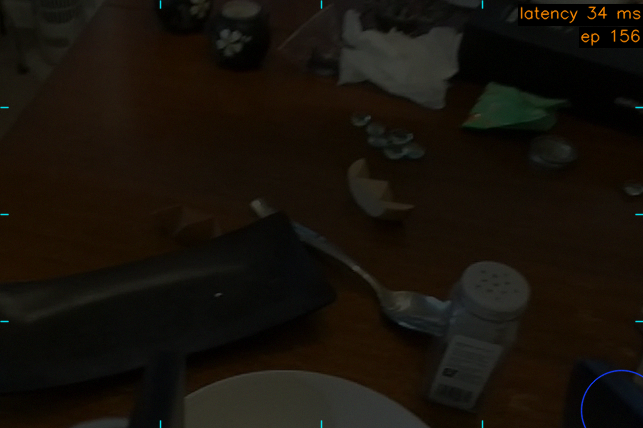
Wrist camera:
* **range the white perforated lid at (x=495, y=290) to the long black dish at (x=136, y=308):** 24 centimeters.
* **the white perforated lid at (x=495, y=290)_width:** 4 centimeters.
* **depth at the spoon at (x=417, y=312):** 53 centimeters.
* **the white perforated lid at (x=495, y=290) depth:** 42 centimeters.
